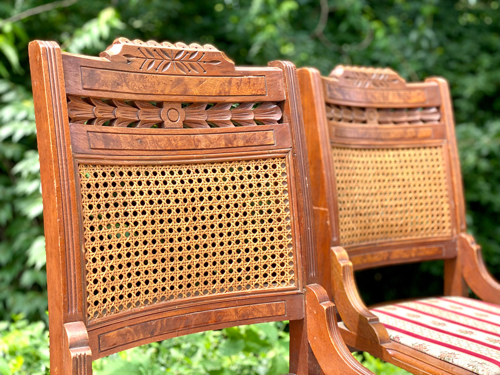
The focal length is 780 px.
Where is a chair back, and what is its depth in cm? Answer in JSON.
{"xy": [383, 167], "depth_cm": 161.7}
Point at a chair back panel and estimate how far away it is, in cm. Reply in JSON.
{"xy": [177, 193], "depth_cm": 121.5}
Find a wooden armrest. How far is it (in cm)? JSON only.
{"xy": [353, 300], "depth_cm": 141.2}
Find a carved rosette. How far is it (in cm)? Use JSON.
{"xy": [169, 113], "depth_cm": 120.3}
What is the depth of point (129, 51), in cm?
116.8
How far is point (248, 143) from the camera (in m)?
1.268
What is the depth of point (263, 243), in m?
1.291
